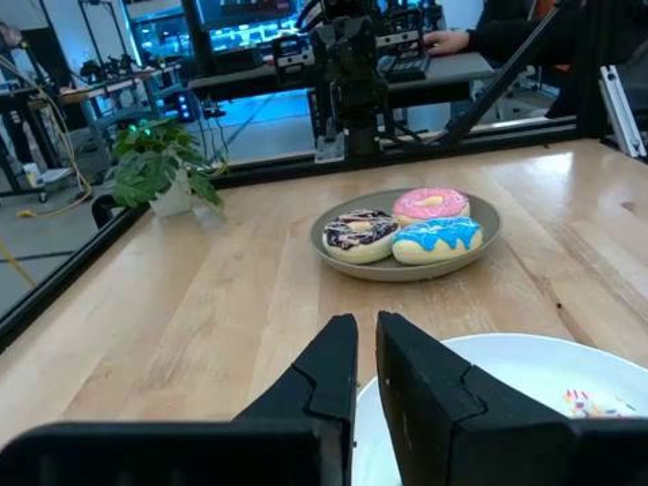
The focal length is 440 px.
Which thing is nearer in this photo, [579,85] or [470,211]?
[470,211]

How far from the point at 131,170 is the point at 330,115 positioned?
15.52 inches

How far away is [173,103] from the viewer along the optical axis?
444.1 centimetres

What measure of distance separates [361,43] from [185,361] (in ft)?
1.273

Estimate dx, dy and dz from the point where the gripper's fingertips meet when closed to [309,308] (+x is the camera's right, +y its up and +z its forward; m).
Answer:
(-0.022, -0.038, 0.278)

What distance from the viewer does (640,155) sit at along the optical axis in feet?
1.893

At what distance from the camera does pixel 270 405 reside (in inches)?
2.42

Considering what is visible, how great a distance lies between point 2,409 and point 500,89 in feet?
2.284

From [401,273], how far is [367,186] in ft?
0.903

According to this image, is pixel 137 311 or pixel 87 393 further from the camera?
pixel 137 311

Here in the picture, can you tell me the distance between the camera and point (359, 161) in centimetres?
69.9

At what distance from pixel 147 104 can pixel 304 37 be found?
4.186 metres

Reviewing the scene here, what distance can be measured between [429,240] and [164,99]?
458.4cm

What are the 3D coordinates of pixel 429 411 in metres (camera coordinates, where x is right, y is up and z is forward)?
(0.016, -0.026, 0.067)

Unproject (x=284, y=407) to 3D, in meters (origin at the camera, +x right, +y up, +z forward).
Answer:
(-0.006, -0.023, 0.061)

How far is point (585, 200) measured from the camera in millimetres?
493

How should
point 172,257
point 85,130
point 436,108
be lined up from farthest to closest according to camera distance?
1. point 85,130
2. point 436,108
3. point 172,257

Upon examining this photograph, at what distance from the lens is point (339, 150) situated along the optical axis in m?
0.743

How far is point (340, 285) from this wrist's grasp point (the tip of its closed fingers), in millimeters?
306

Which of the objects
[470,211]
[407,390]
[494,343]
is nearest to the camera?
[407,390]

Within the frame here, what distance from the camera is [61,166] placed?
3.540m

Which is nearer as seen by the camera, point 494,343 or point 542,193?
point 494,343

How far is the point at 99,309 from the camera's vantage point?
441mm

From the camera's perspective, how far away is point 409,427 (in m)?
0.078

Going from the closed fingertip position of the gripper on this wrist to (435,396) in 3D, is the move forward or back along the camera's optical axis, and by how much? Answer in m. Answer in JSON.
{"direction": "back", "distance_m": 0.045}

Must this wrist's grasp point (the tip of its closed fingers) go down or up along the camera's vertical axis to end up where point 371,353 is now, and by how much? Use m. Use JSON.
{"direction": "down", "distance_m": 0.062}

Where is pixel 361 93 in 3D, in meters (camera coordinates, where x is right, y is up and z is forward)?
(0.056, 0.226, 0.665)
